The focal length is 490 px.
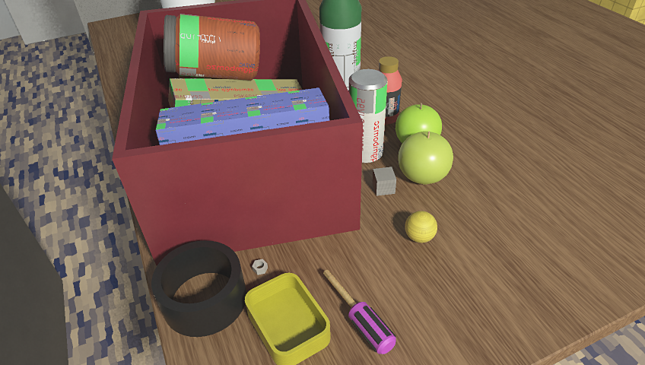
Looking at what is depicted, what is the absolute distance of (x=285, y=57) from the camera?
0.85 metres

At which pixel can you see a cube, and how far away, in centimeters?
(384,181), 66.4 centimeters

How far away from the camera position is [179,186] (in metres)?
0.53

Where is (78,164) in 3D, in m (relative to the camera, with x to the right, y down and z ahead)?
(-1.041, -0.076, 2.072)

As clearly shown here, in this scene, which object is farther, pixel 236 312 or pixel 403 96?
pixel 403 96

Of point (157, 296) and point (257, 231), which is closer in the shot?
point (157, 296)

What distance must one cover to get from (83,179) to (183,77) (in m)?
1.50

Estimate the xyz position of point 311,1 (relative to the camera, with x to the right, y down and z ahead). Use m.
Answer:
(-0.027, -0.449, 1.205)

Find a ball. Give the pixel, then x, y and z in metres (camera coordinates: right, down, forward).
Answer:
[420, 226], at (0.119, 0.054, 0.587)

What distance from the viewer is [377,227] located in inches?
25.01

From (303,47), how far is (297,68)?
0.08 m

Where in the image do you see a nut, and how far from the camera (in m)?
(258, 264), 0.592 m

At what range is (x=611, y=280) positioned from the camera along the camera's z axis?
1.843ft

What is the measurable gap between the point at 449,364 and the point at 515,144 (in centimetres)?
39.7

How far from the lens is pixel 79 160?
2.09 meters

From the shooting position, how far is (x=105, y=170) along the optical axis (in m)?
2.04

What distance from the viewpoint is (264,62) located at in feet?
2.80

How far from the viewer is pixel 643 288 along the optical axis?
0.55 m

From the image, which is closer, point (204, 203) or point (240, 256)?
point (204, 203)

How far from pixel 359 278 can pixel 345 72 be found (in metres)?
0.40
